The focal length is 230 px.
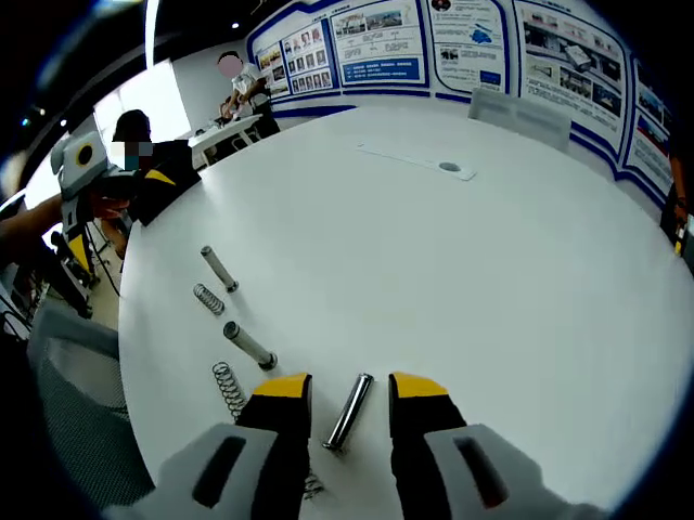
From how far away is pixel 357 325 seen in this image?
18.1 cm

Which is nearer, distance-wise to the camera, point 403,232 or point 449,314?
point 449,314

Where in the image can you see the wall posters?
(380,44)

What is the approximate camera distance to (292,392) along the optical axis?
0.278ft

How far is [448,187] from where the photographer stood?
30.6cm

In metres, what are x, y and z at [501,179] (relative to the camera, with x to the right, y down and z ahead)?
(0.267, -0.157, 0.320)

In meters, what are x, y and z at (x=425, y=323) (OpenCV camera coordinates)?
(0.060, 0.045, 0.173)

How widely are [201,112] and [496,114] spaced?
4.619 meters

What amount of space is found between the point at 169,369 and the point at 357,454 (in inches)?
7.78

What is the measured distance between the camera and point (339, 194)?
0.325 metres

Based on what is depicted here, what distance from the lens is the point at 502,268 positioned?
0.196 metres

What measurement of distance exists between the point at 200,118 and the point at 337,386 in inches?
190.81

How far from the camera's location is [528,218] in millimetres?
243

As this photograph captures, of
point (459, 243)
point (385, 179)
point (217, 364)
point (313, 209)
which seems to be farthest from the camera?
point (385, 179)

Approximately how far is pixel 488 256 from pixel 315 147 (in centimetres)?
47.5

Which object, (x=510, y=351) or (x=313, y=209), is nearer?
(x=510, y=351)

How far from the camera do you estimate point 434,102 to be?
5.425 feet

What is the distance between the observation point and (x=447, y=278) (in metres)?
0.198
